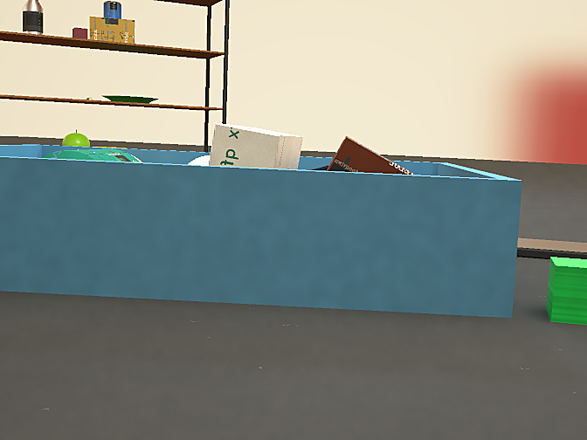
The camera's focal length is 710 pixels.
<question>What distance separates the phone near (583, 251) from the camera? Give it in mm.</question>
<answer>The depth is 583 mm.</answer>
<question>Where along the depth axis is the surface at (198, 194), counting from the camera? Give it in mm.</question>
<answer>That's 389 mm.</answer>
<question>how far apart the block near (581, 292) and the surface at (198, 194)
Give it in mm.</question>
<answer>Around 212 mm.</answer>
